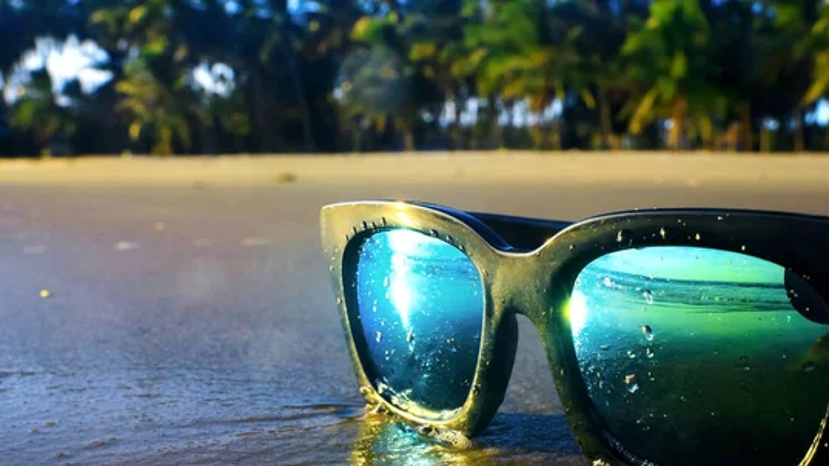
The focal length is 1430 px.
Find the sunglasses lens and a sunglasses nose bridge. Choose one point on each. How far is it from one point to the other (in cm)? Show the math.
Sunglasses lens: pixel (703, 361), depth ≈ 28.7 cm
Sunglasses nose bridge: pixel (524, 287), depth ≈ 30.2 cm
Offset in the image plane ≈ 3.8 cm
Depth offset = 30.2 - 28.7 = 1.5 cm
Total distance = √(offset in the image plane² + depth offset²) = √(3.8² + 1.5²) = 4.1 cm
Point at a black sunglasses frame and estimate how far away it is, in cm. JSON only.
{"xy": [552, 270], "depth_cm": 29.4}
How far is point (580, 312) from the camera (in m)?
0.298
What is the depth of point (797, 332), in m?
0.269
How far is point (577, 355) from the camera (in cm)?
30.1
